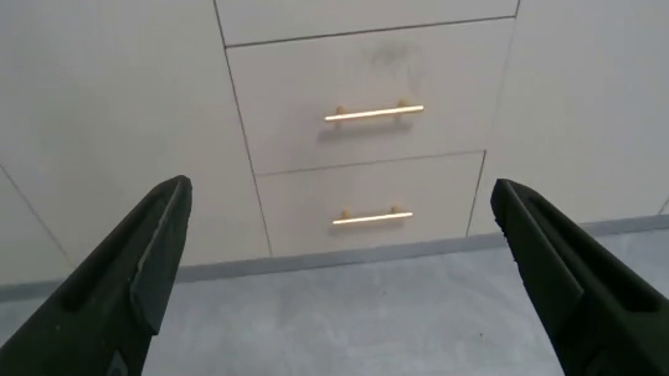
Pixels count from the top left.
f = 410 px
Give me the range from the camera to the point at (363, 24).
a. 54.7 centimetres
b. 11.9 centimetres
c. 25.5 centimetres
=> a. 54.7 centimetres
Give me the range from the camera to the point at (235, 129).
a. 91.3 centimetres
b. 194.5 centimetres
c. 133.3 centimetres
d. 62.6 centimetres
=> d. 62.6 centimetres
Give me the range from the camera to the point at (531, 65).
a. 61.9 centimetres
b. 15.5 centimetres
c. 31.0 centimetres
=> a. 61.9 centimetres
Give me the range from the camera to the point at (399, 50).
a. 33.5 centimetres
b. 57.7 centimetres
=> b. 57.7 centimetres
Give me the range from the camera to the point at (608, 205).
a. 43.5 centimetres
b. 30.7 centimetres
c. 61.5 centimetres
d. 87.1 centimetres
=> d. 87.1 centimetres
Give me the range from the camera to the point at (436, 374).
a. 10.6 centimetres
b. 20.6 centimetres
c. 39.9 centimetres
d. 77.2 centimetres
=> d. 77.2 centimetres
